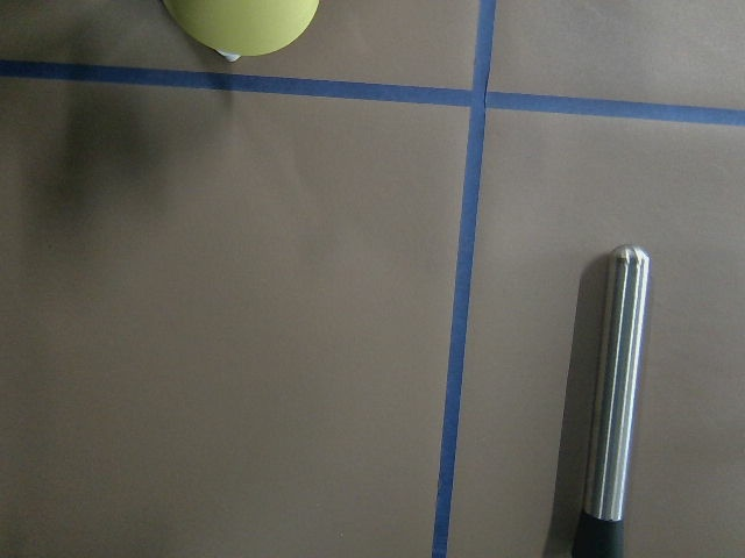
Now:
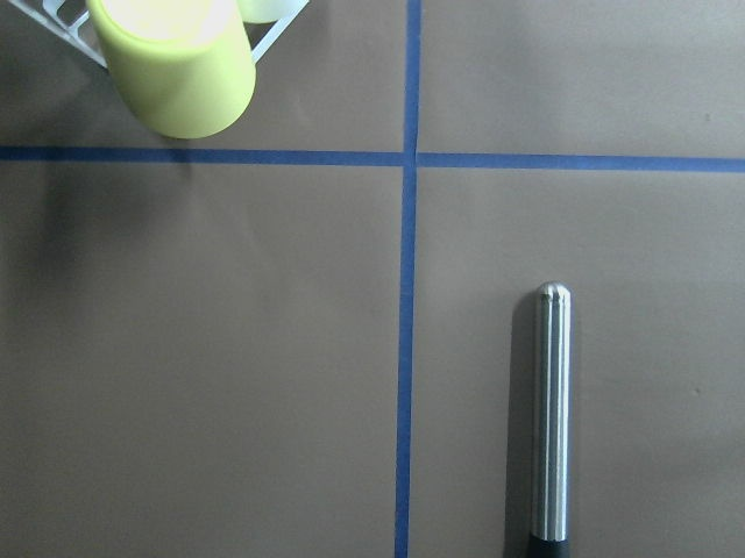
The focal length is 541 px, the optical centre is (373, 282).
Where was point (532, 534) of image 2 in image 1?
[585, 512]
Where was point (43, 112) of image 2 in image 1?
[65, 22]
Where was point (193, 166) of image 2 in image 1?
[234, 94]
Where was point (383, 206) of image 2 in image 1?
[446, 150]
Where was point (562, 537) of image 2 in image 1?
[618, 517]
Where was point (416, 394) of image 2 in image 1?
[468, 360]
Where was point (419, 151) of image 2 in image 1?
[490, 90]
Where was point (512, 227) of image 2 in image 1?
[588, 181]
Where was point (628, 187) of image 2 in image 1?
[718, 143]
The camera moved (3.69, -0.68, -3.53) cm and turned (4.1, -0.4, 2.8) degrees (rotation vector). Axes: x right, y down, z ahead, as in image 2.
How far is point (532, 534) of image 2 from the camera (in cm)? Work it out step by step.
In image 1: (585, 512)
Lens distortion: small
Without the rotation = (585, 512) rotated by (-4.1, 0.4, -2.8) degrees = (609, 549)
Shift in x = 609 − 532 = 77 px
Pixels from centre = 609 − 373 = 236 px
Depth = (focal length × move right − pixels from centre × move ahead) / shift = (541 × 3.69 − 236 × (-3.53)) / 77 = (1996.29 − (-833.08)) / 77 = 2829.37 / 77 = 36.7 cm
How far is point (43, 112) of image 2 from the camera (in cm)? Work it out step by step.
In image 1: (65, 22)
Lens distortion: small
Without the rotation = (65, 22) rotated by (-4.1, 0.4, -2.8) degrees = (68, 84)
Shift in y = 84 − 112 = -28 px
Pixels from centre = 84 − 282 = -198 px
Depth = (focal length × move down − pixels from centre × move ahead) / shift = (541 × (-0.68) − (-198) × (-3.53)) / (-28) = (-367.88 − 698.94) / (-28) = -1066.82 / (-28) = 38.1 cm
